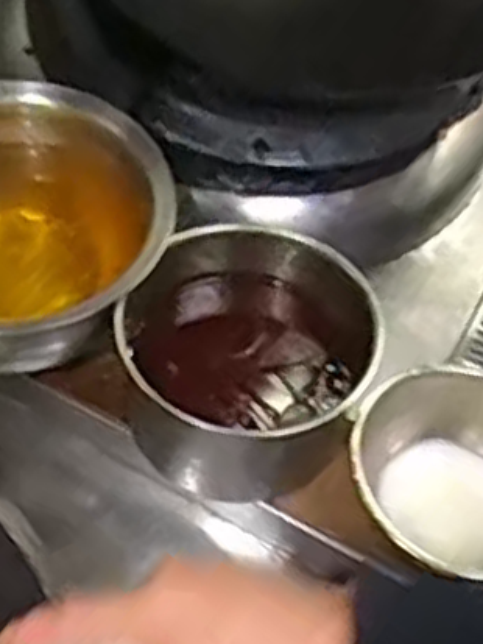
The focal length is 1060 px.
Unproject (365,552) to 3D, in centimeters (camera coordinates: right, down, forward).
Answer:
(9.5, 17.7, 82.8)

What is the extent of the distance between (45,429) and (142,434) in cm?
13.2

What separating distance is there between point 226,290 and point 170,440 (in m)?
0.136

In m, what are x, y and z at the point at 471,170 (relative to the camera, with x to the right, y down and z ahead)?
(0.232, -0.154, 1.096)

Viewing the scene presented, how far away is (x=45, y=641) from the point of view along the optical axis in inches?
20.51

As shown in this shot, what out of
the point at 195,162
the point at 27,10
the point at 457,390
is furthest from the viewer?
the point at 27,10

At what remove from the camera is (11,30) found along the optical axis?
1.103 metres

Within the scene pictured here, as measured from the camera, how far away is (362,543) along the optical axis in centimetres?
82.7

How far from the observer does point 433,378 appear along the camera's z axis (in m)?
0.835

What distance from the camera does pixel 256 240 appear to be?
863mm

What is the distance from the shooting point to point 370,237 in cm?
105.6

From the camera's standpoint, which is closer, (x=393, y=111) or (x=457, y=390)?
(x=457, y=390)

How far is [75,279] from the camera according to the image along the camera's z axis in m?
0.927

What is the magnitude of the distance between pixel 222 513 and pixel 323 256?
23.4cm

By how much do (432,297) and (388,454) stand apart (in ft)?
0.845

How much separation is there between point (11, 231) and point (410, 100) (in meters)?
0.405

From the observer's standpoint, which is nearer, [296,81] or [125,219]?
[125,219]

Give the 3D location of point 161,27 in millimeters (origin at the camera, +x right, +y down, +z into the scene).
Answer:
(-84, -309, 1099)

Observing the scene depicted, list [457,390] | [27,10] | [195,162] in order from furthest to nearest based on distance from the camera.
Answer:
[27,10], [195,162], [457,390]

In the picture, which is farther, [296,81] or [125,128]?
[296,81]

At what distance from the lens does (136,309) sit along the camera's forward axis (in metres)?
0.825

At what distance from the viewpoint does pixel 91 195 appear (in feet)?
2.968

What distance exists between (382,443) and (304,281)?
144 mm
